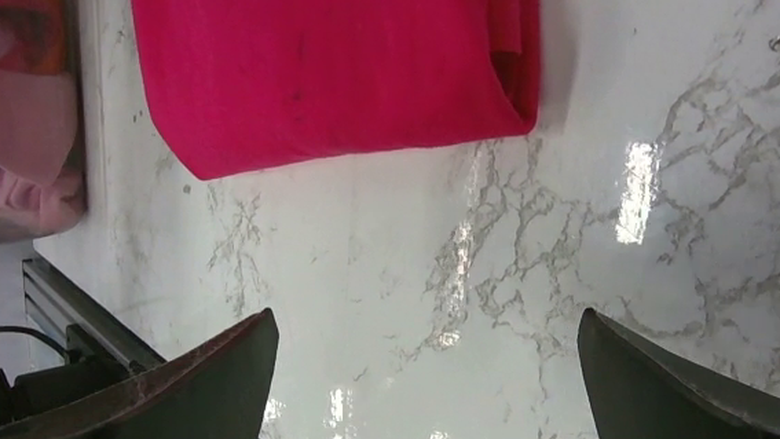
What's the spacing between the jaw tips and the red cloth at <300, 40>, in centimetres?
12.5 centimetres.
